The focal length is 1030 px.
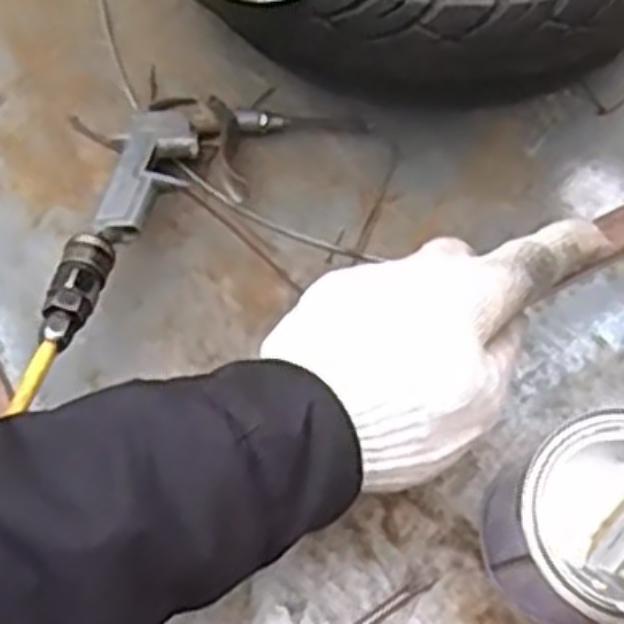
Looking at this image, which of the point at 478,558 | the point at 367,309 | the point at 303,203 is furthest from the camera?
the point at 303,203

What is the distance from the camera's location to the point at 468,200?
58.2 centimetres

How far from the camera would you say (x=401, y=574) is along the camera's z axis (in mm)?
513

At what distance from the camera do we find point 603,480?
1.544ft

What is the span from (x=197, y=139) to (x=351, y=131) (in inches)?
3.58

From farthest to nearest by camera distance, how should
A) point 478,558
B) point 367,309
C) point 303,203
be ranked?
point 303,203 → point 478,558 → point 367,309

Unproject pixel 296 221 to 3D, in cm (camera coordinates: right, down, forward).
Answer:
(-0.9, -5.1, 57.3)

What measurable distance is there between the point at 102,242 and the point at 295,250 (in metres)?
0.118

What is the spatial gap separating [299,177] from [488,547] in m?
0.224

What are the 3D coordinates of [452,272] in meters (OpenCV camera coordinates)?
(0.059, -0.017, 0.437)

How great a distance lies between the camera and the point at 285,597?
1.656ft

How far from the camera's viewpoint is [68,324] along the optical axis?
466mm

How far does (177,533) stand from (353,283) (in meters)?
0.162

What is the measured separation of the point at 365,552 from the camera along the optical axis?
1.691 feet

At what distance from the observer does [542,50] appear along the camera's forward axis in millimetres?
470

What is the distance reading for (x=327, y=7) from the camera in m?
0.446

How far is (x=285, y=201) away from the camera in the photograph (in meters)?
0.577

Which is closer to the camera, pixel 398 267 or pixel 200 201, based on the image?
pixel 398 267

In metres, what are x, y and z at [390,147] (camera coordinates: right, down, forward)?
(0.044, -0.094, 0.585)

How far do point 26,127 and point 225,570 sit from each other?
1.073ft

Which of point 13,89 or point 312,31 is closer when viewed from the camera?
point 312,31

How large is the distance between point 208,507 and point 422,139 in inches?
12.55
